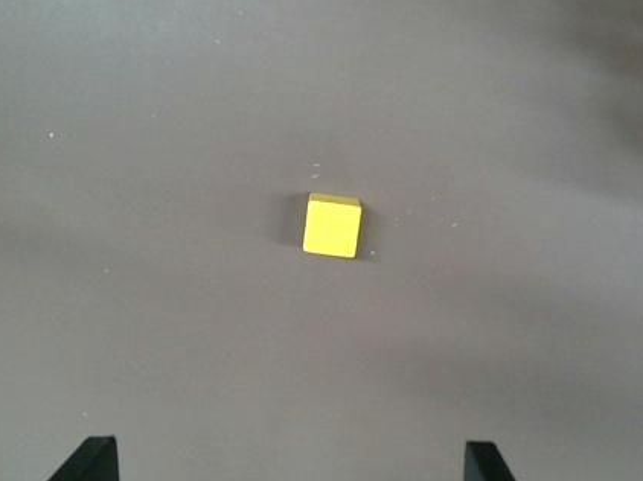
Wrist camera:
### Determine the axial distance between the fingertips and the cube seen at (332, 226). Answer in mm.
389

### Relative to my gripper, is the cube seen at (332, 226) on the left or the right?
right

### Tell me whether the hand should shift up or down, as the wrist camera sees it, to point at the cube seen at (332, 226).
up

